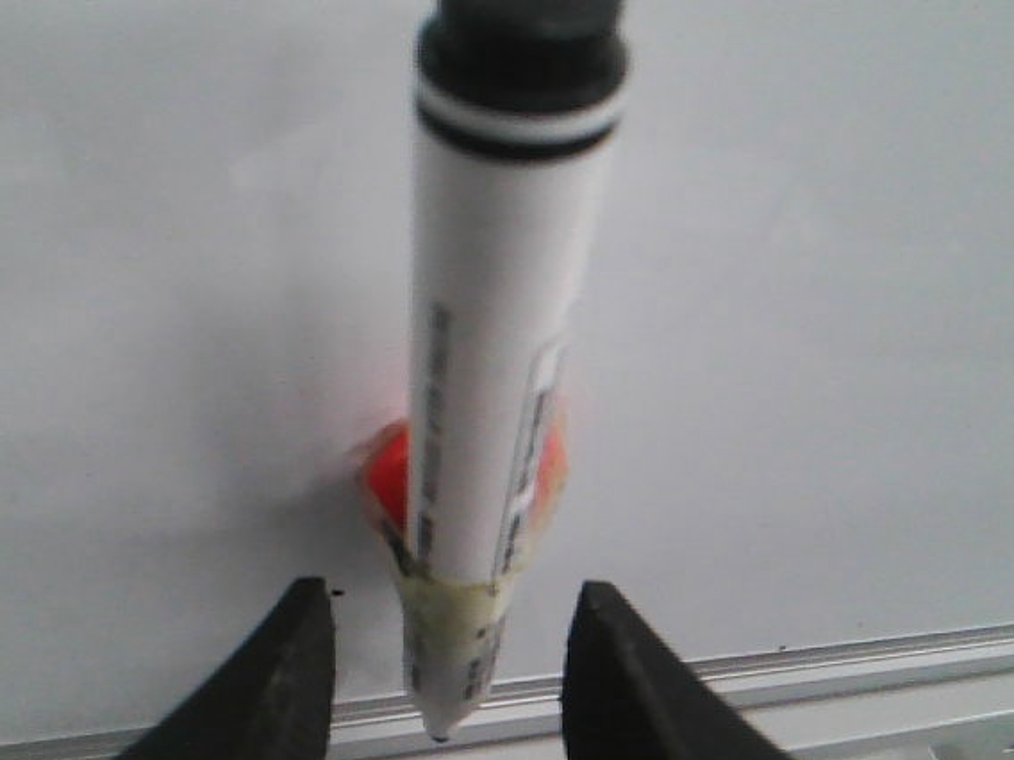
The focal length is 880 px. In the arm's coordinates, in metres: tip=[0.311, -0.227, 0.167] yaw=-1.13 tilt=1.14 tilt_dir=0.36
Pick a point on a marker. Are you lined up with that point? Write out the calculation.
Marker: pixel (493, 357)
Going straight down, the gripper lands at: (454, 642)
Gap right in the image ≈ -0.009 m (as if seen from straight overhead; perspective puts the point's pixel right of the landing spot)
Gap up in the image ≈ -0.005 m (as if seen from straight overhead; perspective puts the point's pixel above the landing spot)
Image right, in the arm's axes = (cos(yaw), sin(yaw)) = (cos(-1.13), sin(-1.13)) = (0.427, -0.904)
Image up, in the arm's axes = (-sin(yaw), cos(yaw)) = (0.904, 0.427)
Move = gap right × image right + gap up × image up = -0.009 × (0.427, -0.904) + (-0.005) × (0.904, 0.427) = (-0.008, 0.006) m
Target = tip + move = (0.311, -0.227) + (-0.008, 0.006) = (0.303, -0.221) m
Distance to move = √((-0.008)² + 0.006²) = 0.010 m
Lined up (within 0.02 m)? 0.010 < 0.02, so yes
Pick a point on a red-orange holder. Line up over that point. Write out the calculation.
Red-orange holder: pixel (382, 479)
Going straight down, the gripper lands at: (454, 642)
Gap right in the image ≈ -0.012 m
Gap up in the image ≈ 0.018 m
Image right, in the arm's axes = (cos(yaw), sin(yaw)) = (cos(-1.13), sin(-1.13)) = (0.427, -0.904)
Image up, in the arm's axes = (-sin(yaw), cos(yaw)) = (0.904, 0.427)
Move = gap right × image right + gap up × image up = -0.012 × (0.427, -0.904) + 0.018 × (0.904, 0.427) = (0.011, 0.019) m
Target = tip + move = (0.311, -0.227) + (0.011, 0.019) = (0.322, -0.208) m
Distance to move = √(0.011² + 0.019²) = 0.022 m
Lined up before the move (within 0.02 m)? 0.022 ≥ 0.02, so no
